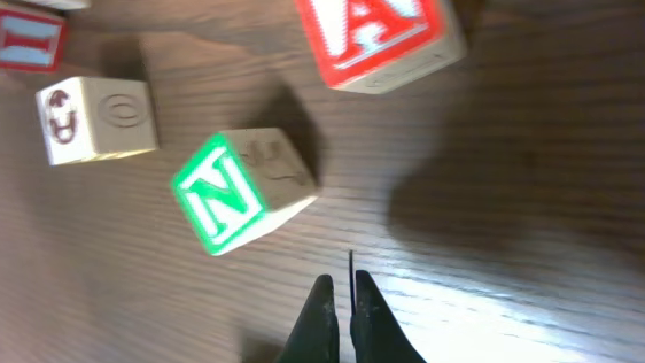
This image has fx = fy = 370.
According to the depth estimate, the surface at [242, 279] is 0.15 metres from the camera.
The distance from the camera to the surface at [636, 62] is 0.08 metres.
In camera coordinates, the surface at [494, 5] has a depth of 0.10 metres.
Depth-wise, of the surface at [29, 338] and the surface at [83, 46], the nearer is the surface at [83, 46].
